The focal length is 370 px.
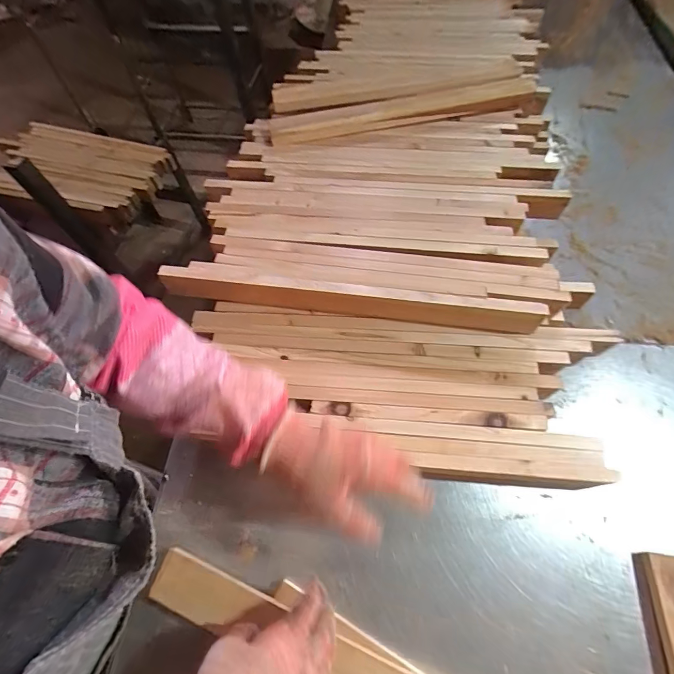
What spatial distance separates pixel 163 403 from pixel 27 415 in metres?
0.136

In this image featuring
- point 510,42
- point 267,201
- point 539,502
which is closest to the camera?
point 539,502

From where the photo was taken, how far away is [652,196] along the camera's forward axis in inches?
31.01

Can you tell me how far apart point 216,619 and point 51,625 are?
0.253m

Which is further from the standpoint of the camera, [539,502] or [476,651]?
[539,502]

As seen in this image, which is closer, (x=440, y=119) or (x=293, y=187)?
(x=293, y=187)

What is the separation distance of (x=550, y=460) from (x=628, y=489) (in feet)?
0.497

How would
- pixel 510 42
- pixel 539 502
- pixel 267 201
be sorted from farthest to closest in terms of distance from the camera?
pixel 510 42, pixel 267 201, pixel 539 502

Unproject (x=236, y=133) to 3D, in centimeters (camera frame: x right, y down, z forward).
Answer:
(-53.3, -108.4, 198.5)

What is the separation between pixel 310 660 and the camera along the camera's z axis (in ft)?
1.108

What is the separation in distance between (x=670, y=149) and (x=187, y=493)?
119.4 cm

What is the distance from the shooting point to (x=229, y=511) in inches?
19.41

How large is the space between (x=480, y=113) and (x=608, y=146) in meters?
0.360

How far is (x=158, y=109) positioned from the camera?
2158mm

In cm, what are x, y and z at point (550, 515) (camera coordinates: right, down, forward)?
(27.4, 22.9, 47.8)

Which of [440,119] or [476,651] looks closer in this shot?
[476,651]

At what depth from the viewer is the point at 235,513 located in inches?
19.37

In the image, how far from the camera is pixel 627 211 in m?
0.760

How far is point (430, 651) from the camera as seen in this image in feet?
1.433

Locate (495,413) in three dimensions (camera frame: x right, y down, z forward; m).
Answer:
(0.208, 0.101, 0.488)

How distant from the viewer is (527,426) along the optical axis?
1.577 ft

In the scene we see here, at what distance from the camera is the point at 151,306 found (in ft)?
1.169

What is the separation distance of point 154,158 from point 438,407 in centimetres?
119.1
